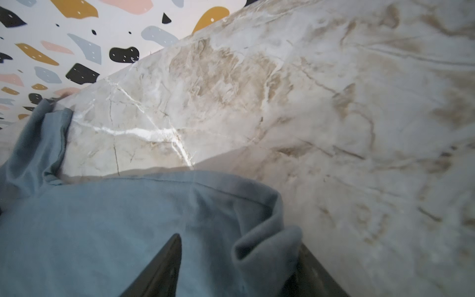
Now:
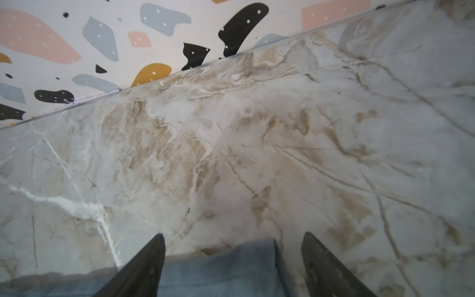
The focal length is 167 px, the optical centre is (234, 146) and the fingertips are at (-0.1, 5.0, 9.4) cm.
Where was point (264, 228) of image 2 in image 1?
[350, 121]
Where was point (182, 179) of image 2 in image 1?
[252, 95]
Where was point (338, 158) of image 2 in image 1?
[441, 41]
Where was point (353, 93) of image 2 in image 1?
out of view
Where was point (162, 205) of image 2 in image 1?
[233, 119]
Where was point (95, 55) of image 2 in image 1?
[164, 2]
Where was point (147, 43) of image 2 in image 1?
out of view
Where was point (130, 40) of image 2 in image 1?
out of view
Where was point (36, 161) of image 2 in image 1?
[113, 105]
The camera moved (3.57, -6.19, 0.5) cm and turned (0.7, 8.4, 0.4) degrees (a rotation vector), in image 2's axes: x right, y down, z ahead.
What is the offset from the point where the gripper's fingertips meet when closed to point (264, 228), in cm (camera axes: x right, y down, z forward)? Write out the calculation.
Same point in image 1: (350, 121)
Lens distortion: small
Without the rotation = (350, 121) rotated by (-0.7, -8.4, -0.4) degrees = (317, 124)
Parallax in y = 124 − 228 = -104 px
Pixels from centre = 124 − 146 = -22 px
Depth = (focal length × move down − pixels from centre × move ahead) ÷ parallax = (167 × (-6.19) − (-22) × 0.5) ÷ (-104) = (-1033.73 − (-11)) ÷ (-104) = -1022.73 ÷ (-104) = 9.8 cm
Right of the camera ≈ 1.8 cm
Down from the camera ≈ 4.5 cm
From the fingertips = (right, down, depth) − fingertips = (1.8, 4.5, 9.8) − (-0.1, 5.0, 9.4) = (1.9, -0.5, 0.4) cm
Would the fingertips close on that exact spot? maybe
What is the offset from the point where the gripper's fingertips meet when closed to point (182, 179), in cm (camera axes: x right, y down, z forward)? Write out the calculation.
Same point in image 1: (252, 95)
Lens distortion: small
Without the rotation = (252, 95) rotated by (-0.7, -8.4, -0.4) degrees = (227, 97)
Parallax in y = 97 − 179 = -82 px
Pixels from centre = 97 − 146 = -49 px
Depth = (focal length × move down − pixels from centre × move ahead) ÷ parallax = (167 × (-6.19) − (-49) × 0.5) ÷ (-82) = (-1033.73 − (-24.5)) ÷ (-82) = -1009.23 ÷ (-82) = 12.3 cm
Right of the camera = (x − centre x) × depth ÷ focal length = (182 − 234) × 12.3 ÷ 167 = -3.8 cm
Down from the camera = (y − centre y) × depth ÷ focal length = (179 − 146) × 12.3 ÷ 167 = 2.4 cm
From the fingertips = (right, down, depth) − fingertips = (-3.8, 2.4, 12.3) − (-0.1, 5.0, 9.4) = (-3.7, -2.6, 2.9) cm
Would the fingertips close on that exact spot? no
